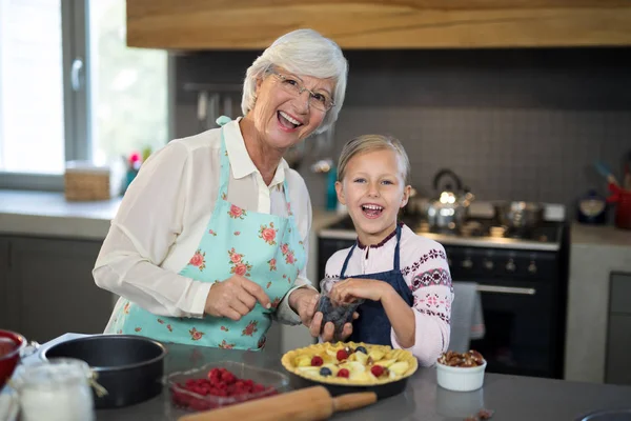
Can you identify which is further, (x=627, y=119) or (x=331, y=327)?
(x=627, y=119)

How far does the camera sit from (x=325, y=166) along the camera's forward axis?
3783 mm

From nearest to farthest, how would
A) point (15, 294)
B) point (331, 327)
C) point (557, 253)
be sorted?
point (331, 327), point (557, 253), point (15, 294)

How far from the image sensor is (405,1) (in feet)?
10.3

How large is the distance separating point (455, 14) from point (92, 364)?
2156mm

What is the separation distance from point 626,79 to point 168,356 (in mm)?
2636

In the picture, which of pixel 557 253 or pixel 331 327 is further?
pixel 557 253

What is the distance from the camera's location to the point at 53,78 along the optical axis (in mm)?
4246

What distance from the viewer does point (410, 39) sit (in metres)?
3.17

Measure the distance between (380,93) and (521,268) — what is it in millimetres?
1149

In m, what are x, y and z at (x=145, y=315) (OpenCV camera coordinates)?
(-0.39, 0.24, 1.85)

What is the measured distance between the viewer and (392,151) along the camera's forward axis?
184 cm

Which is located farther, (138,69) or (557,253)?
(138,69)

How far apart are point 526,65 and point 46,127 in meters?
2.50

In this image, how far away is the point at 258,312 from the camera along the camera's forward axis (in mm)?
1872

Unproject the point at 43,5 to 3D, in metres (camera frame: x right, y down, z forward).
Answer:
(-1.42, -1.07, 4.17)

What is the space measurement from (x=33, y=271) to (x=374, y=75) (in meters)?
1.78

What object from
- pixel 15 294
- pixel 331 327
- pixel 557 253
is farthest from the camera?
pixel 15 294

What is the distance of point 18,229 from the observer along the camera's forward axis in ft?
11.4

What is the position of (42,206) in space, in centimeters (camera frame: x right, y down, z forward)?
(-125, -2, 364)

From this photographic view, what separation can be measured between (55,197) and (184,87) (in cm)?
85

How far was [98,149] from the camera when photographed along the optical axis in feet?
13.9

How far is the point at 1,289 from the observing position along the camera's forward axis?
3.57 meters
